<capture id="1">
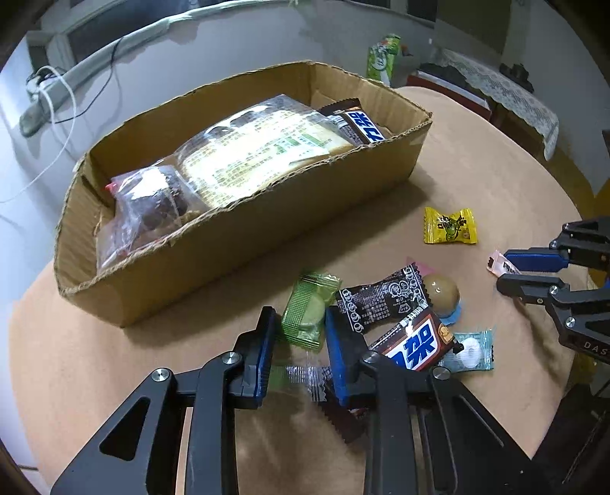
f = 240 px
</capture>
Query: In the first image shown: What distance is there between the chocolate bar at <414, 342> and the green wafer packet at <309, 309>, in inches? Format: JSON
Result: {"answer_in": 2.2}
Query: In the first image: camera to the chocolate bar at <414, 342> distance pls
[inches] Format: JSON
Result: {"answer_in": 3.6}
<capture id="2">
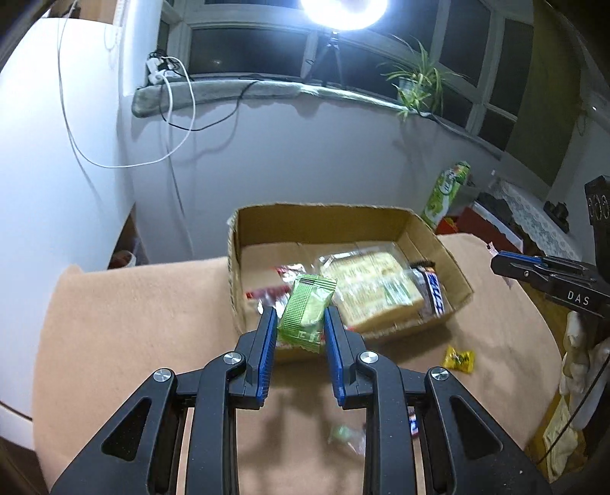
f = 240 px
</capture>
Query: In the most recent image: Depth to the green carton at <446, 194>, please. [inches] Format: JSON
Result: {"answer_in": 31.7}
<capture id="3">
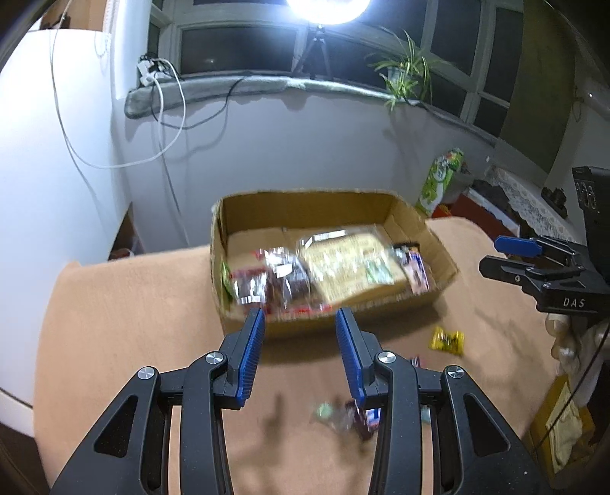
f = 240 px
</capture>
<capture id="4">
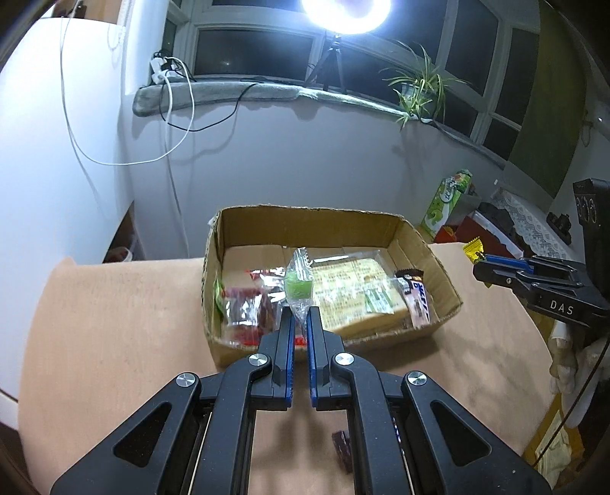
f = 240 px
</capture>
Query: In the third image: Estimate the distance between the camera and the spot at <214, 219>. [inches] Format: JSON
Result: {"answer_in": 9.1}
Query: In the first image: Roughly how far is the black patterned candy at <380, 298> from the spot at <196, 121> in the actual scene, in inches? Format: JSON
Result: {"answer_in": 8.9}
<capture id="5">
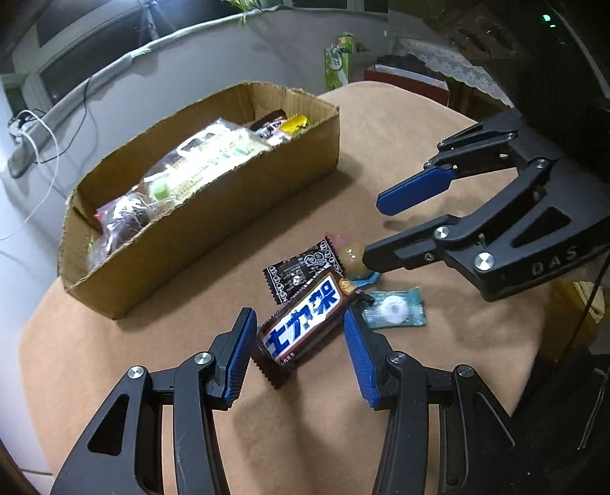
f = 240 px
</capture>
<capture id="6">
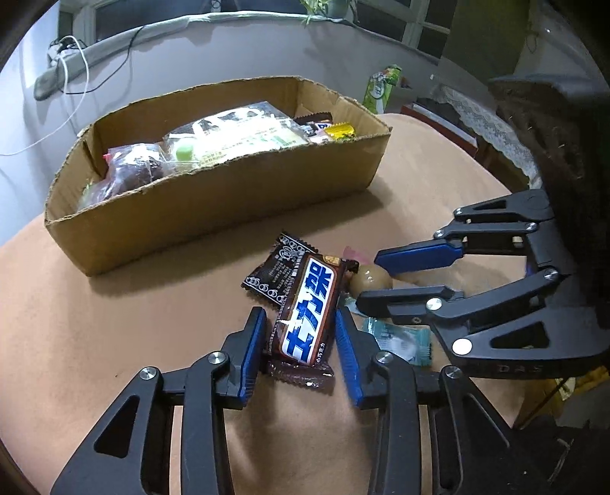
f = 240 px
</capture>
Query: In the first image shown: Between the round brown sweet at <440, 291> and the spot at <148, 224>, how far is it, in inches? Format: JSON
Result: {"answer_in": 6.3}
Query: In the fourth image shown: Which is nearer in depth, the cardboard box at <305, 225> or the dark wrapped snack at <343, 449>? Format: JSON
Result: {"answer": "dark wrapped snack"}
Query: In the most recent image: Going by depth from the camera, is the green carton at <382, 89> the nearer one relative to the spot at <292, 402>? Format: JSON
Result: {"answer": false}
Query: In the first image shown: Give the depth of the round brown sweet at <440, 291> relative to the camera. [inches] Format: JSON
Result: {"answer_in": 4.5}
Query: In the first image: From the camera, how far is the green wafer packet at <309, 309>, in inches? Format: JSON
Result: {"answer_in": 4.8}
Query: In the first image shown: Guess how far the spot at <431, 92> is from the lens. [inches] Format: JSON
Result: {"answer_in": 11.8}
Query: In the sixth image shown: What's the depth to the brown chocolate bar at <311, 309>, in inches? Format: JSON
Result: {"answer_in": 4.4}
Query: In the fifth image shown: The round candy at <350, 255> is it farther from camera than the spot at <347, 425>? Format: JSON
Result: {"answer": true}
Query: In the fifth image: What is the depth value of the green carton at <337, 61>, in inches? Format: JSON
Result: {"answer_in": 25.2}
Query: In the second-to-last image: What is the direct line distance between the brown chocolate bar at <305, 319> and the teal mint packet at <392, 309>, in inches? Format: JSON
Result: {"answer_in": 2.2}
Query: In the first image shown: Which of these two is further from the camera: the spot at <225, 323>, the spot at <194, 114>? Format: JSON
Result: {"answer": "spot at <194, 114>"}
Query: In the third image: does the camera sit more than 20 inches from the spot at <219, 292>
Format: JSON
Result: {"answer": false}
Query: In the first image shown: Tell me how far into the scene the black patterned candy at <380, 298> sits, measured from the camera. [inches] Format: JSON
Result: {"answer_in": 4.7}
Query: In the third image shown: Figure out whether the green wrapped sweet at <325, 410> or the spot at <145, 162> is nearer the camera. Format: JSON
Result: {"answer": "green wrapped sweet at <325, 410>"}
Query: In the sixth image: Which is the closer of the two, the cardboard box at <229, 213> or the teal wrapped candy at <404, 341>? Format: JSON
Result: {"answer": "teal wrapped candy"}
